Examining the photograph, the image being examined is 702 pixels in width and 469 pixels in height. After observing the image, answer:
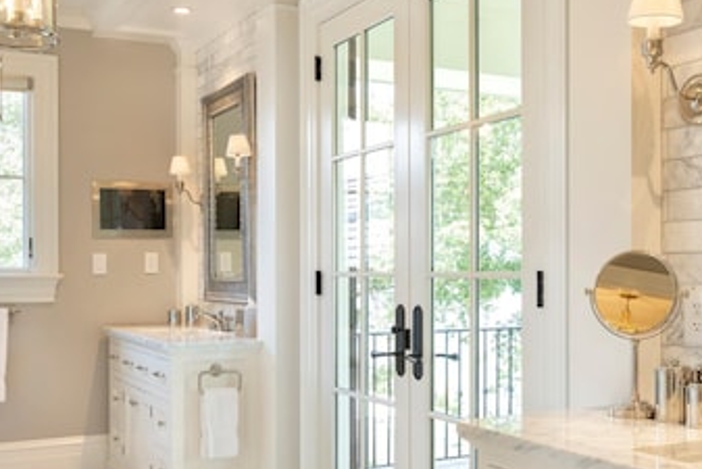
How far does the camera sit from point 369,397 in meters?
3.53

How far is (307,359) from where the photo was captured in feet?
13.0

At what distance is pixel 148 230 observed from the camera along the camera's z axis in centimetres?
539

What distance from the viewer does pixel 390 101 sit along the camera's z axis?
343cm

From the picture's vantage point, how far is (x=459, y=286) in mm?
3000

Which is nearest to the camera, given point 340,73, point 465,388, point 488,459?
point 488,459

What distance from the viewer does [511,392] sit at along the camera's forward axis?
2752 millimetres

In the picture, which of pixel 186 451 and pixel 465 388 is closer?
pixel 465 388

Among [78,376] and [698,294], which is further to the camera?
[78,376]

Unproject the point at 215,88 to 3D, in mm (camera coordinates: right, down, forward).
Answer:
(-747, -800, 5109)

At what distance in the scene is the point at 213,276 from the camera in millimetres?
4988

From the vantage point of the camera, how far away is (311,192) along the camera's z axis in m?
3.98

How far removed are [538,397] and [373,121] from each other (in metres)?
1.41

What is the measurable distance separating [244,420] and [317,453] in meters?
0.45

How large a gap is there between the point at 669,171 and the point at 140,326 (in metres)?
3.69

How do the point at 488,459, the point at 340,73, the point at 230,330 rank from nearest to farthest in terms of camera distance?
1. the point at 488,459
2. the point at 340,73
3. the point at 230,330

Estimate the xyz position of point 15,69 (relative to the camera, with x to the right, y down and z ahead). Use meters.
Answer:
(-1.84, -0.90, 5.11)

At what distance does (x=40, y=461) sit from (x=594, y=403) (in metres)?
3.72

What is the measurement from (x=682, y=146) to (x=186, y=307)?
351 centimetres

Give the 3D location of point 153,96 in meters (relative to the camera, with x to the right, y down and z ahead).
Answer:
(-1.16, -0.80, 5.44)

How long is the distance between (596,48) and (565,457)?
114 cm

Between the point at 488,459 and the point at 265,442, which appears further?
the point at 265,442

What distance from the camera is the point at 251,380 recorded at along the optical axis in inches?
165
